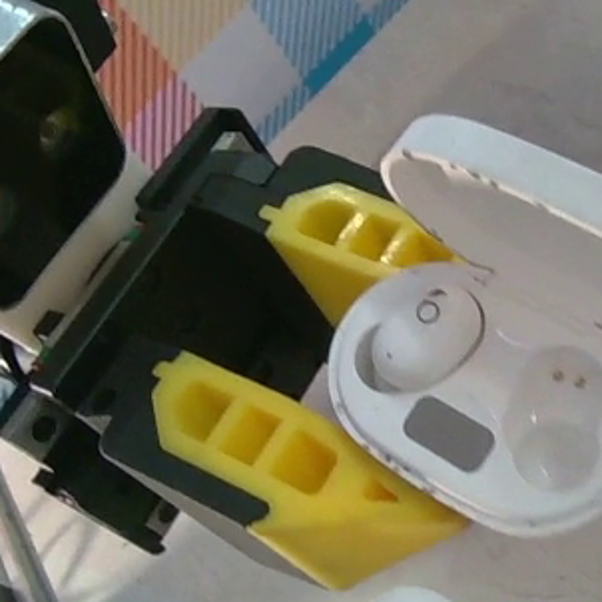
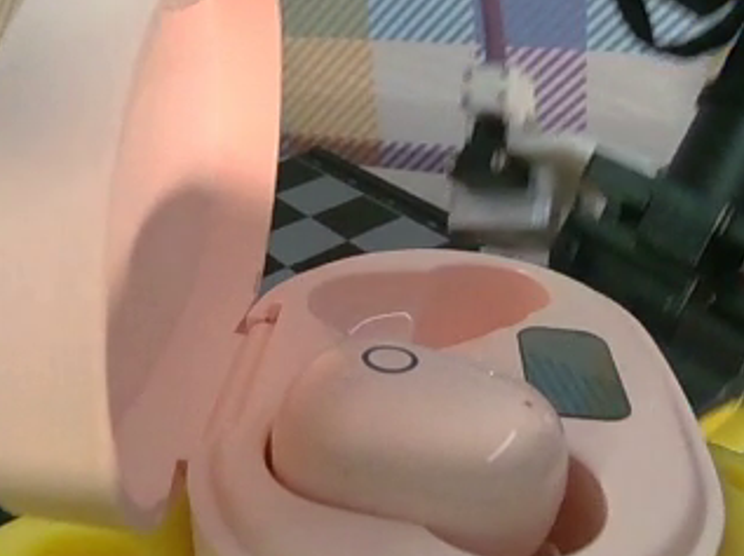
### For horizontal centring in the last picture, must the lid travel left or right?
right

